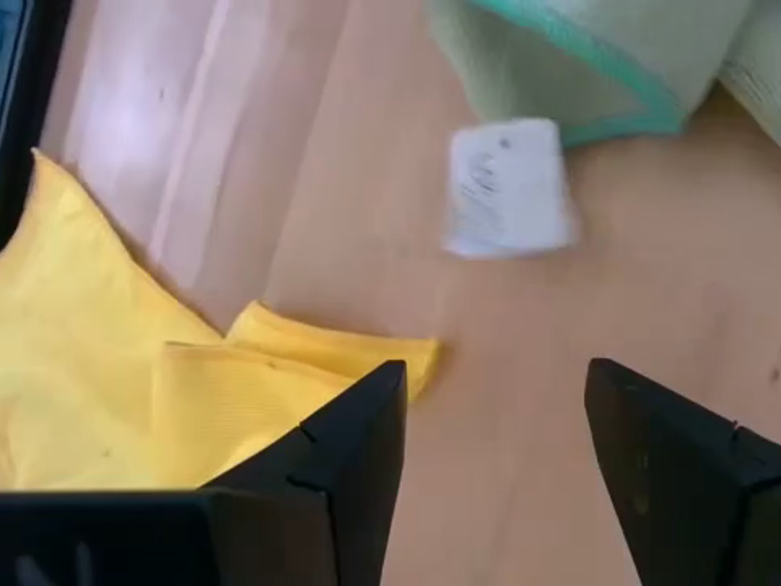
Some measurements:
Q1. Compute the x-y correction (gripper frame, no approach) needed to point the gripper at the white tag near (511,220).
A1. right: 0.4 inches, then up: 0.9 inches

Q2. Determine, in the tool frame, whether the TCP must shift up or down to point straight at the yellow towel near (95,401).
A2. down

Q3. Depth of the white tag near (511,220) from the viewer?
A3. 6.5 inches

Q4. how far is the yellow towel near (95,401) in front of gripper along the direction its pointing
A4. 6.0 inches

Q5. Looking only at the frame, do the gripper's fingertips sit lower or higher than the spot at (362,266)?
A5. lower

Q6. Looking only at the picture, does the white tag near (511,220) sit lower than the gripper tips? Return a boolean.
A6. false

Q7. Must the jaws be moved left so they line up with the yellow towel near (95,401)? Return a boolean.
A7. true

